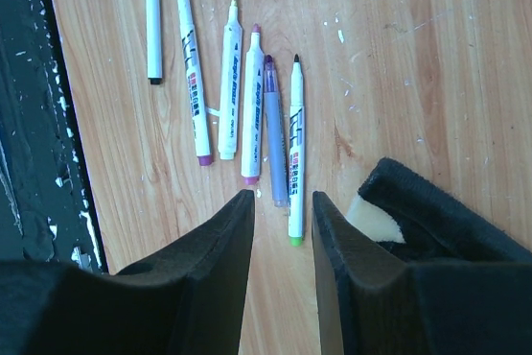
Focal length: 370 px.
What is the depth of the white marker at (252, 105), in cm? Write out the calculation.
Physical span ≈ 11.1 cm
Opposite edges: (250, 184), (256, 24)
Apparent span = sqrt((256 - 250)^2 + (184 - 24)^2) = 160 px
Depth = focal length * physical span / apparent span = 370 * 11.1 / 160 = 25.7 cm
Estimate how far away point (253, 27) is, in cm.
25.9
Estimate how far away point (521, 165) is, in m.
0.246
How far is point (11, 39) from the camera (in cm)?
28.9
